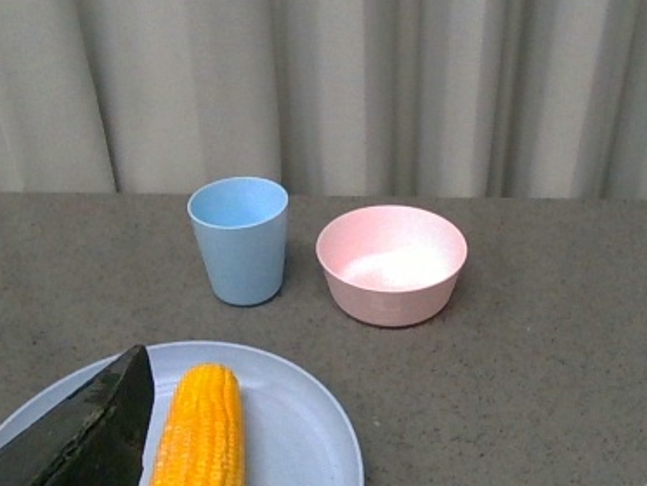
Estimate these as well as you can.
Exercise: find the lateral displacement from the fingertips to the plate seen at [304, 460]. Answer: 4.5 cm left
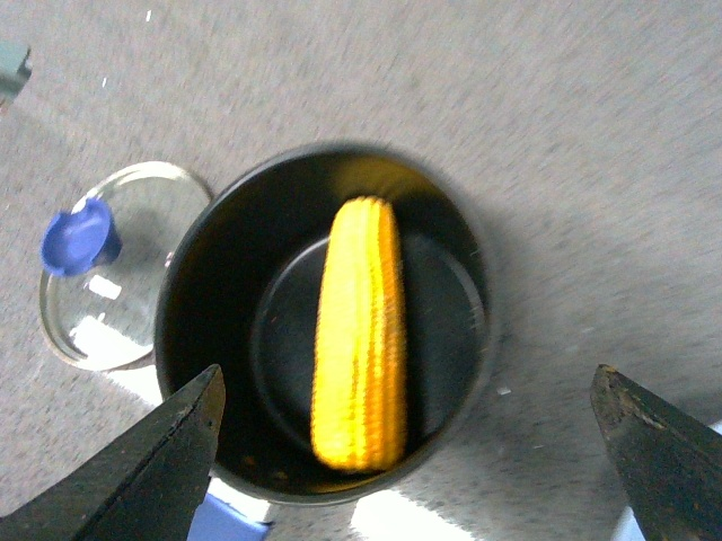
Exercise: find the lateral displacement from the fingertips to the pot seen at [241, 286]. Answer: 8.3 cm left
